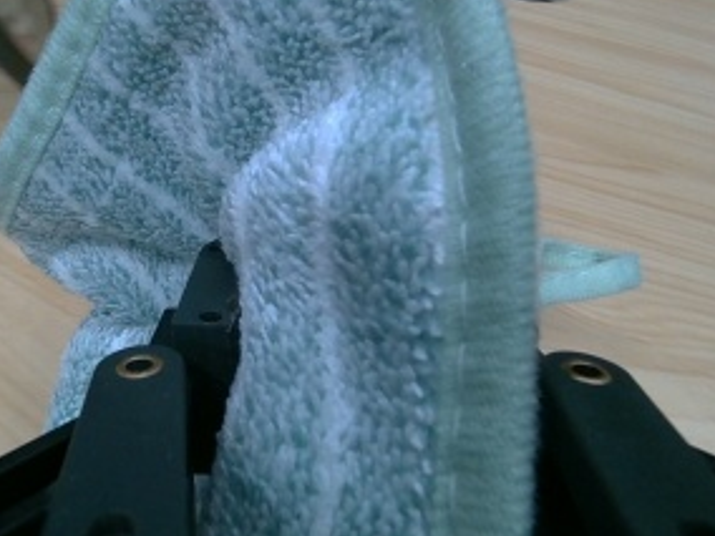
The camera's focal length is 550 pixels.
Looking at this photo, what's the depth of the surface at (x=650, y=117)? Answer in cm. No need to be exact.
28 centimetres.

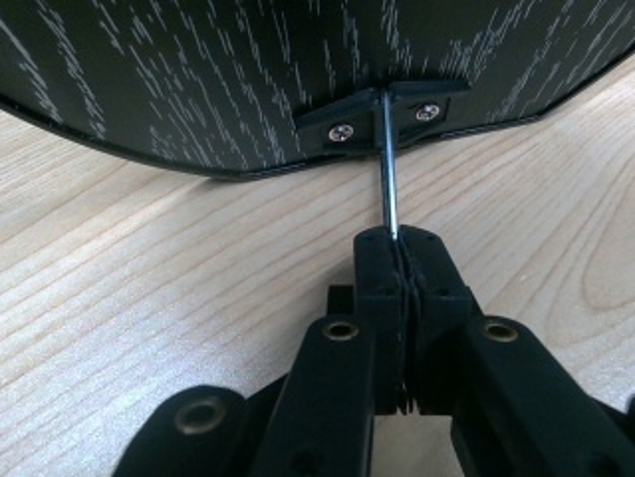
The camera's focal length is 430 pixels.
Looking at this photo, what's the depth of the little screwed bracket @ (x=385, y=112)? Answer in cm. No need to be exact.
9 centimetres.

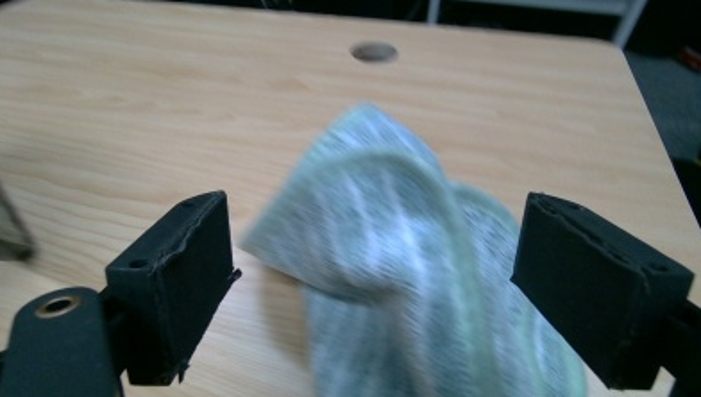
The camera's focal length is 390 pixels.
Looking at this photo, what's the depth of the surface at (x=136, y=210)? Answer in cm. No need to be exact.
26 centimetres.

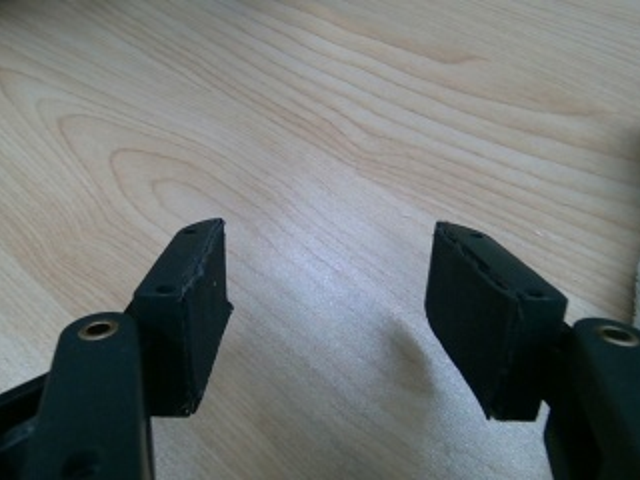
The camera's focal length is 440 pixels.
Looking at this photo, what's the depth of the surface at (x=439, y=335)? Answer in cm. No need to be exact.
11 centimetres.

